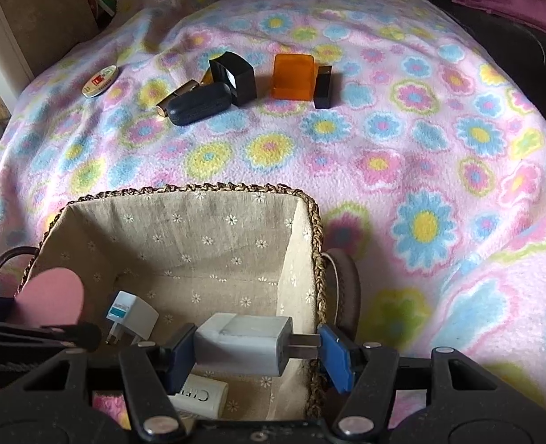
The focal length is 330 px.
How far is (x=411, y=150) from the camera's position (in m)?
0.325

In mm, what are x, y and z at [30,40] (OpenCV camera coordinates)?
(-536, -425, 520)

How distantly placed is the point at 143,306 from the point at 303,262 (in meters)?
0.142

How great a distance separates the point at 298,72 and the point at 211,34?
0.203 metres

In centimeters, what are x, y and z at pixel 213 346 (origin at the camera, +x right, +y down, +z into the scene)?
(-2.3, 4.7, 12.0)

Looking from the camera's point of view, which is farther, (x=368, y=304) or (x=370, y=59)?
(x=370, y=59)

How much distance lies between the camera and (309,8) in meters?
0.574

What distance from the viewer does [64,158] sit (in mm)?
382

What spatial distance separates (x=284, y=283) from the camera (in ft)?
0.876

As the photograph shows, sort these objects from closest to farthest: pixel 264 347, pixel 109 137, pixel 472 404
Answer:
pixel 472 404
pixel 264 347
pixel 109 137

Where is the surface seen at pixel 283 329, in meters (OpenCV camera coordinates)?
(0.004, 0.042, 0.127)

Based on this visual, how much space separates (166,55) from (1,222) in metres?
0.351

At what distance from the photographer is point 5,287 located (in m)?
0.241

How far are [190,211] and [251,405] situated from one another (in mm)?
160

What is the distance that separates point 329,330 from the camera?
4.74 inches

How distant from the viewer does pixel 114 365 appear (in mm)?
78

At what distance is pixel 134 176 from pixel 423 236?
29.2cm

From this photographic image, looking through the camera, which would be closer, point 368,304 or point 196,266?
point 368,304

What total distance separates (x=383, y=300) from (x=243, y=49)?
1.420ft

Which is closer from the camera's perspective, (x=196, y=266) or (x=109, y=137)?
(x=196, y=266)

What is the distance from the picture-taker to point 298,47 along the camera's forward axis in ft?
1.593

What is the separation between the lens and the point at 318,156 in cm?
32.9

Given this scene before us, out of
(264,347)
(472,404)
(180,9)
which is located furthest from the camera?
(180,9)
